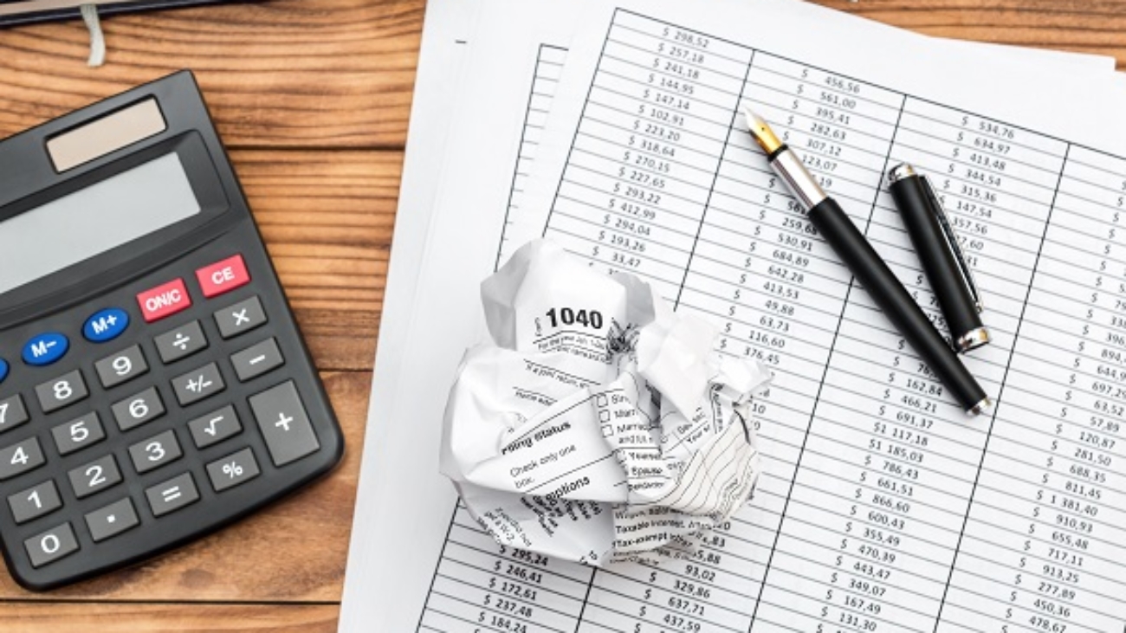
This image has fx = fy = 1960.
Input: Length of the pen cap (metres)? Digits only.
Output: 0.062
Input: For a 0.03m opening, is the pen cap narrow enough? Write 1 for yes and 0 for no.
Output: 1
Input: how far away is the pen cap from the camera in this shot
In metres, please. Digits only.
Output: 0.619
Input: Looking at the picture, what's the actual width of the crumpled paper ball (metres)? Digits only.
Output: 0.096
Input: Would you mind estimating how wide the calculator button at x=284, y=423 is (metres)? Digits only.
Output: 0.015
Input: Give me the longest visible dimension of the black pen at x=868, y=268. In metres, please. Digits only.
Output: 0.122
